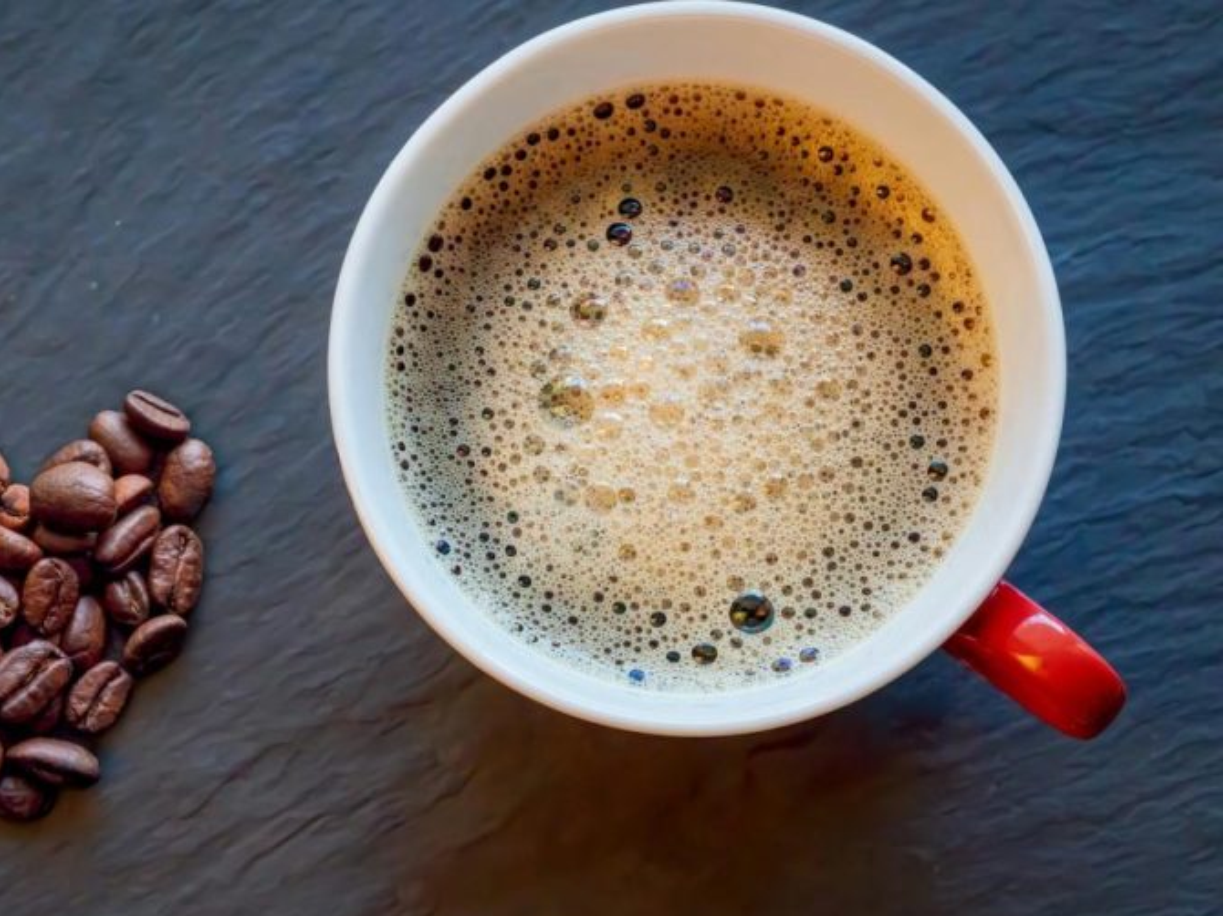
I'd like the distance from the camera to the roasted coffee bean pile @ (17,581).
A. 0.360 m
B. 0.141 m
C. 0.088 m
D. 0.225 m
A. 0.360 m
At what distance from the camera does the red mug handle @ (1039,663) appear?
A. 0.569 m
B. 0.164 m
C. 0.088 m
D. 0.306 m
D. 0.306 m
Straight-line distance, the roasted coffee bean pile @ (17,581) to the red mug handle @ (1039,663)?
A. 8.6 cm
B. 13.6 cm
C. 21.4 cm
B. 13.6 cm
